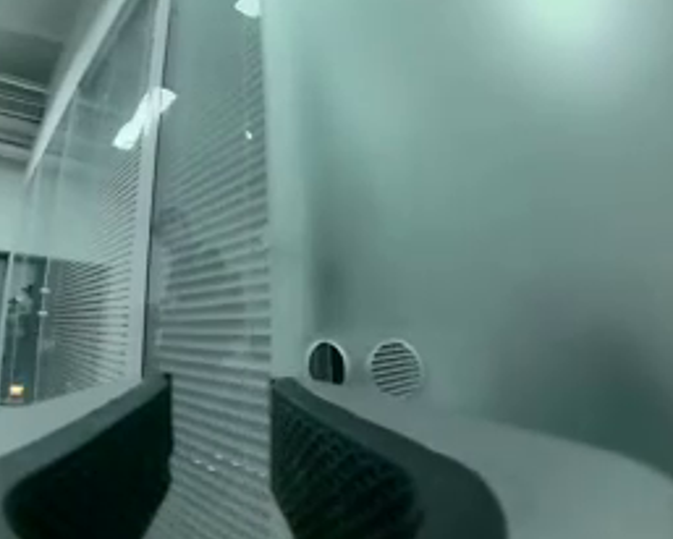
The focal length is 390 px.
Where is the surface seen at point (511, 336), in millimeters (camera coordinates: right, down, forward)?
(129, 50, 303)

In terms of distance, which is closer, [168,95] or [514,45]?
[514,45]

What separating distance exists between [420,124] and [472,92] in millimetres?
55

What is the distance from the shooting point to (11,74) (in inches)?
111.55

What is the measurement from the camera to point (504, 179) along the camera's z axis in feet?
1.011

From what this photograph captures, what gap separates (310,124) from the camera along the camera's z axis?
0.451 meters

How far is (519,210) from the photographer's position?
0.988 feet

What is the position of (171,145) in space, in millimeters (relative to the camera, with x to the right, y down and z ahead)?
(-330, -250, 729)

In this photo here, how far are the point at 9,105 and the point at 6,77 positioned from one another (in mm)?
325

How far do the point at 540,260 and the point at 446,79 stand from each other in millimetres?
172

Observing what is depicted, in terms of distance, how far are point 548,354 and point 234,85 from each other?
56.1cm

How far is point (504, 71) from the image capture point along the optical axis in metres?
0.303

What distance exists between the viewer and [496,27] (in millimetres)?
304

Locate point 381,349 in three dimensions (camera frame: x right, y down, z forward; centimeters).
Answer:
(4.1, 7.2, 37.8)

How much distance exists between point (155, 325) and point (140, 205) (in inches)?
11.03

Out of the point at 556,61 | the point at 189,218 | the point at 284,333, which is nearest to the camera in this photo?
the point at 556,61

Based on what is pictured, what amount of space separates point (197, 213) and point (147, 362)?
0.314 metres

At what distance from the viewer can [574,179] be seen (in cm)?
27.3

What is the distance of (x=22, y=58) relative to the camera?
2.671m

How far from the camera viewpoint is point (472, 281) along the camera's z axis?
325mm

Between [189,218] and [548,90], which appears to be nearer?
[548,90]

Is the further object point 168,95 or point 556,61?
point 168,95

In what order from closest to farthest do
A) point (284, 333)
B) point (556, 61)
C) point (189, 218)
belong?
point (556, 61) < point (284, 333) < point (189, 218)
